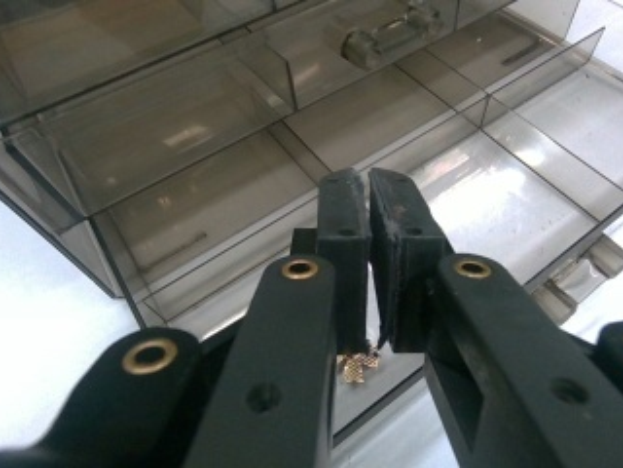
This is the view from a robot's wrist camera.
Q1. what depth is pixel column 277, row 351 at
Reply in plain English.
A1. Pixel column 277, row 351 sits about 6.1cm away.

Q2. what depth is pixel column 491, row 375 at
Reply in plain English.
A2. Pixel column 491, row 375 sits about 5.8cm away.

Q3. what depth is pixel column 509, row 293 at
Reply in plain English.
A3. Pixel column 509, row 293 sits about 7.2cm away.

